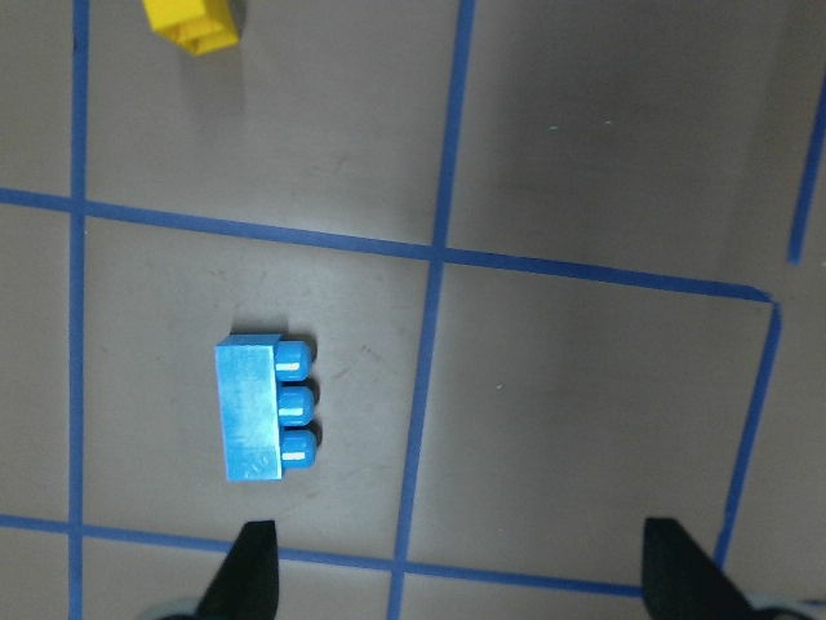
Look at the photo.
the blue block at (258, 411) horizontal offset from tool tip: Left: 11.7cm
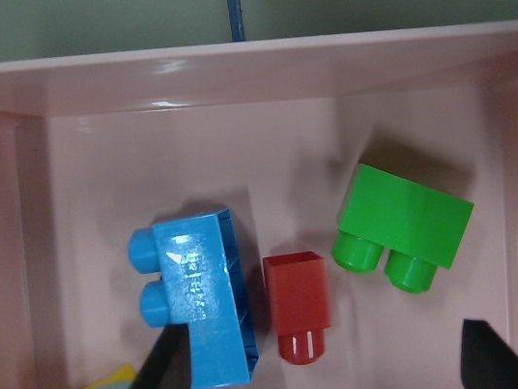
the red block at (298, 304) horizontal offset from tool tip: Left: 0.8cm
